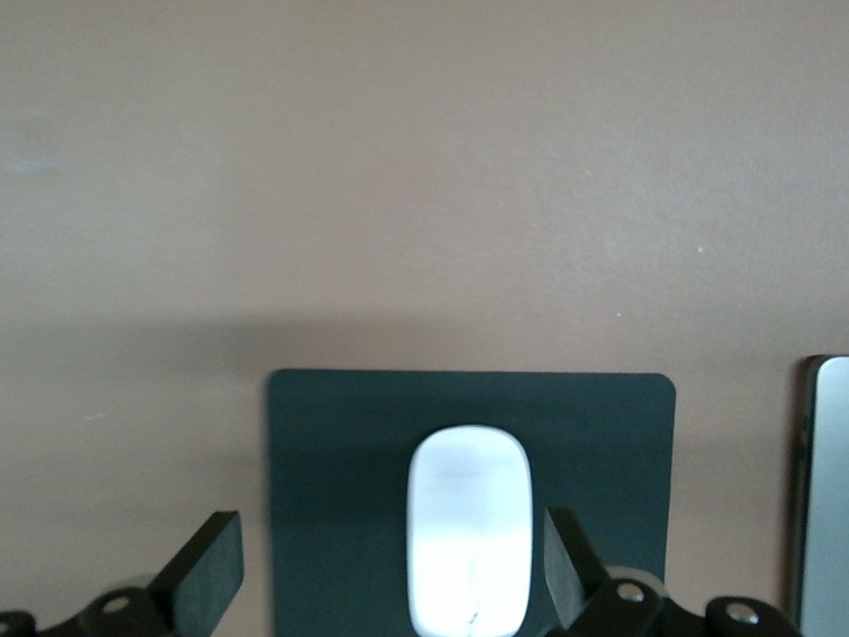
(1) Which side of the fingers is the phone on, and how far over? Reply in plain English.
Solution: About 209mm to the right, I think.
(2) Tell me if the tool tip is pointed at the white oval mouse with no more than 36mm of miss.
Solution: No
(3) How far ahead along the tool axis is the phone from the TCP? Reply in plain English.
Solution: 90mm from the fingertips.
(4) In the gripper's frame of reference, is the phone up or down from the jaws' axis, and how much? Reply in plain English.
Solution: Should be 64mm down.
